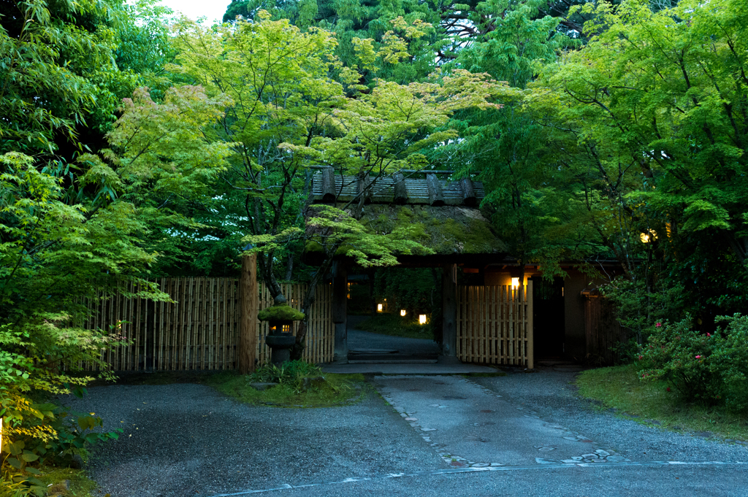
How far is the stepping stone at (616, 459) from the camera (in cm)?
507.8
